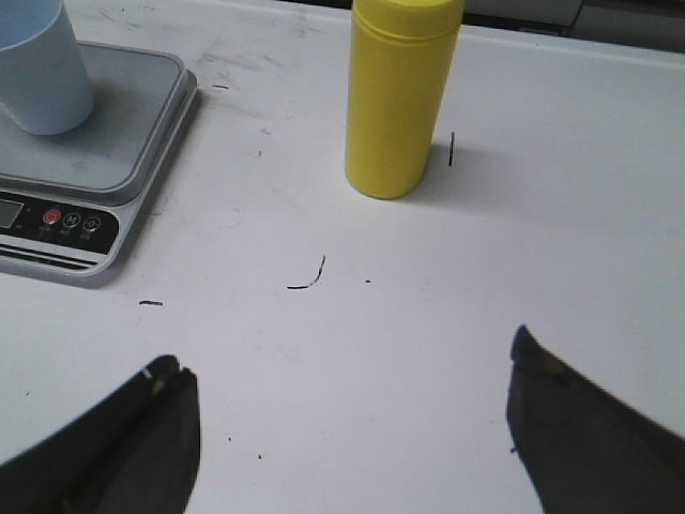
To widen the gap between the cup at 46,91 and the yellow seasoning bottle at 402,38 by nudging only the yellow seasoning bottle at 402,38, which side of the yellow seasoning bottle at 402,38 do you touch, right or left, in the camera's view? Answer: Left
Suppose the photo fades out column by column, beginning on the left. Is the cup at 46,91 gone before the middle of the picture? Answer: Yes
